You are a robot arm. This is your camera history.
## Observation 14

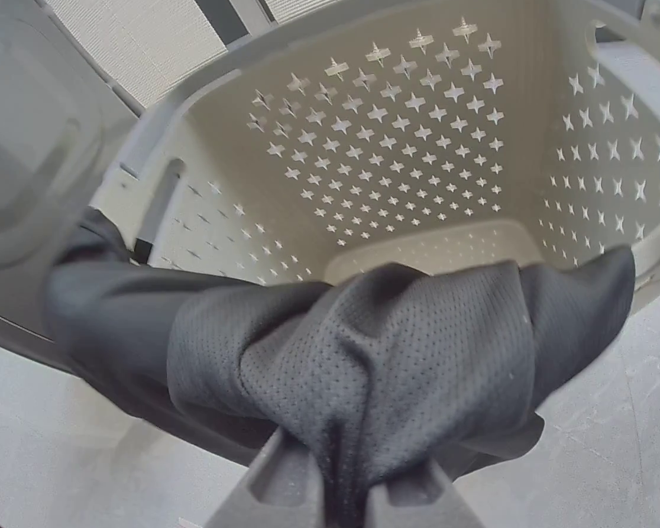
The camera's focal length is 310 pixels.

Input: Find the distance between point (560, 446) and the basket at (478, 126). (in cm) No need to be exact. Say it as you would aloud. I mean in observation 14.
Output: Thirty-seven centimetres
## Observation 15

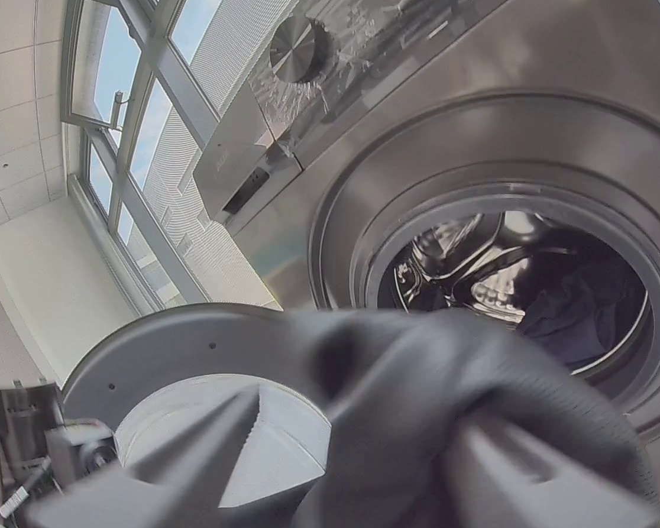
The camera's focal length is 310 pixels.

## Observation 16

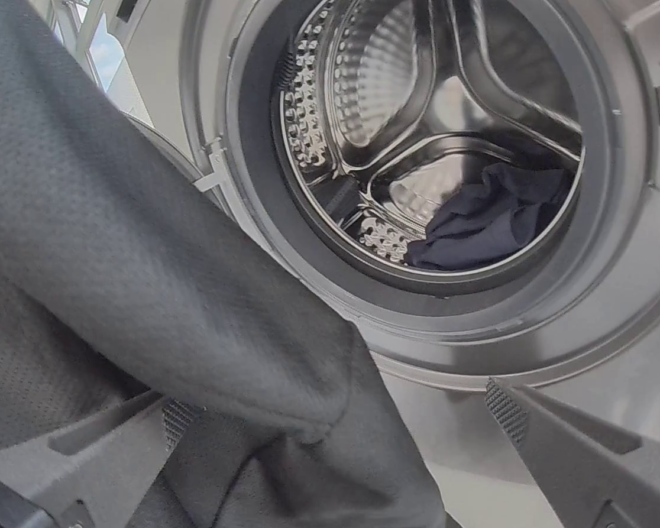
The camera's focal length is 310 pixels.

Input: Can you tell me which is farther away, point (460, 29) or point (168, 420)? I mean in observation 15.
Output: Point (168, 420)
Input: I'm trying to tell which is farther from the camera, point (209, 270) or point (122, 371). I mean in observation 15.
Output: Point (209, 270)
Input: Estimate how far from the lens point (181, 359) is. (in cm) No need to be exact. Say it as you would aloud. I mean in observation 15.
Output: Thirty-two centimetres
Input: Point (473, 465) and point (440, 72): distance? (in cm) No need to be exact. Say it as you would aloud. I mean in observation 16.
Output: Fifty-six centimetres
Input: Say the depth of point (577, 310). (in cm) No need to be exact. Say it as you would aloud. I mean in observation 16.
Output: Eighteen centimetres
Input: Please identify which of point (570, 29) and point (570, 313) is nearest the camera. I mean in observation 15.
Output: Point (570, 29)
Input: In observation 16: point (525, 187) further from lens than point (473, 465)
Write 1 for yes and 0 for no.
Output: 0
